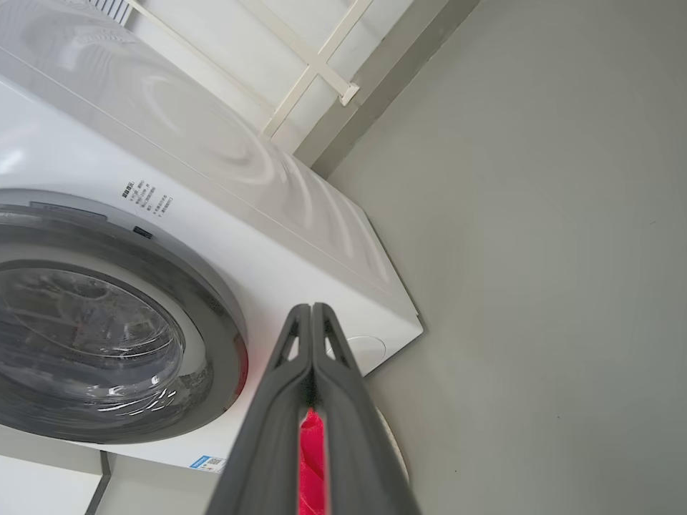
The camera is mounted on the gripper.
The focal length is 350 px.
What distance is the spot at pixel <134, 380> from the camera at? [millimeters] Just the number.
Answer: 558
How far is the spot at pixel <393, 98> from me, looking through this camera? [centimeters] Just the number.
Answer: 116
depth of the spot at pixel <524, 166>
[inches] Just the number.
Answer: 25
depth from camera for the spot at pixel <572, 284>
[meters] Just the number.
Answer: 0.49
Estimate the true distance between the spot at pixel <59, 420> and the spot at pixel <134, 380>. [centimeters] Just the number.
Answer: 14
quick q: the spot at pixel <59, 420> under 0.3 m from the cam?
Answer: nope
